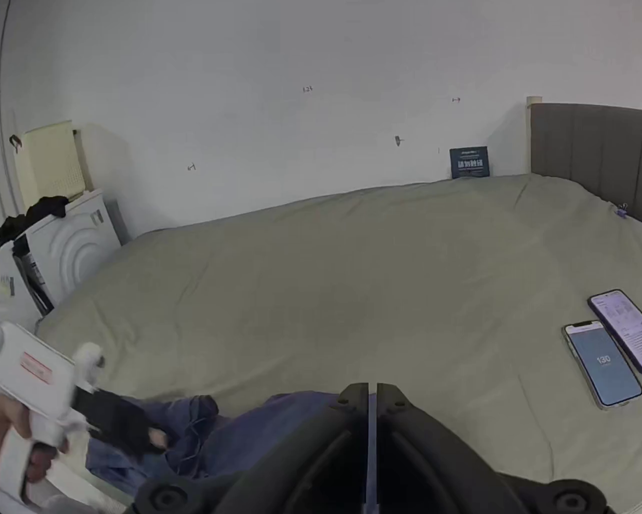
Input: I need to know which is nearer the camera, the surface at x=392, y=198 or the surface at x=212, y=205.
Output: surface at x=392, y=198
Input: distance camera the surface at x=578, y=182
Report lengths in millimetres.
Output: 615
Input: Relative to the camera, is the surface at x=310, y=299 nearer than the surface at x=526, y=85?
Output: Yes.
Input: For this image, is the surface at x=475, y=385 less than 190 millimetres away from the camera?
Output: No.
